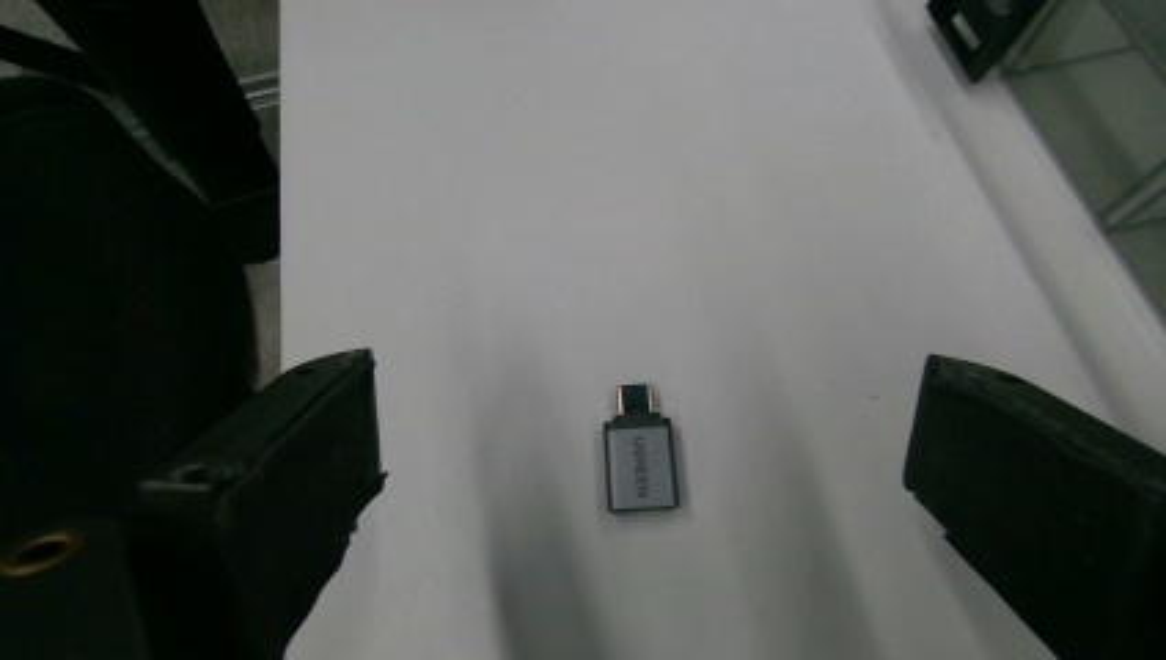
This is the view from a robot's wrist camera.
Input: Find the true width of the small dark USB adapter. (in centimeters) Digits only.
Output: 1.3
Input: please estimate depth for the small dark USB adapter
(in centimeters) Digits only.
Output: 12.3
